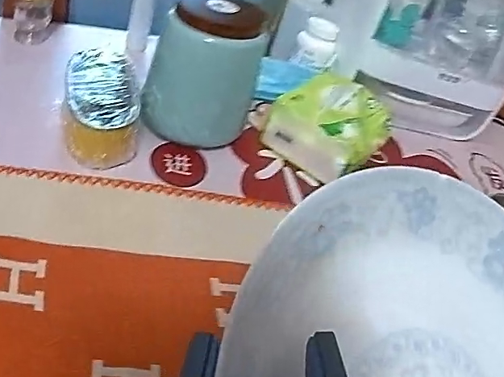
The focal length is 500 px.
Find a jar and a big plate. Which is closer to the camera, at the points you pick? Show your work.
Jar: pixel (202, 75), depth ≈ 43.2 cm
Big plate: pixel (444, 308), depth ≈ 17.8 cm
Compare the depths: 17.8 < 43.2
Answer: big plate
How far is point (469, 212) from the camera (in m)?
0.178
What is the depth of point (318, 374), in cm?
10.3
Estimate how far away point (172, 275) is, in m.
0.376
